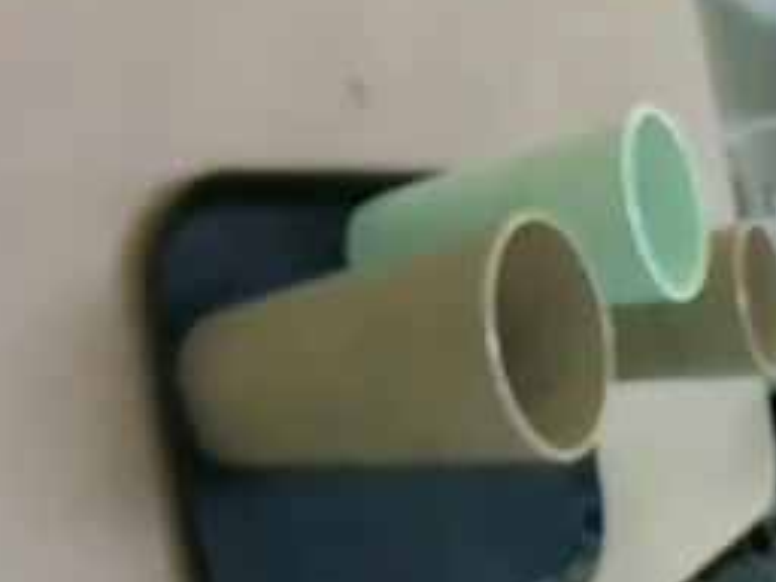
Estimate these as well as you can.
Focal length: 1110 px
Query: Pushing it away from the image centre, which direction does the green cup at pixel (613, 186) go: left or right?
A: right B: left
Result: A: right
Query: If the green cup at pixel (613, 186) were nudged away from the picture's centre line, which way would it travel, right or left?
A: left B: right
Result: B: right
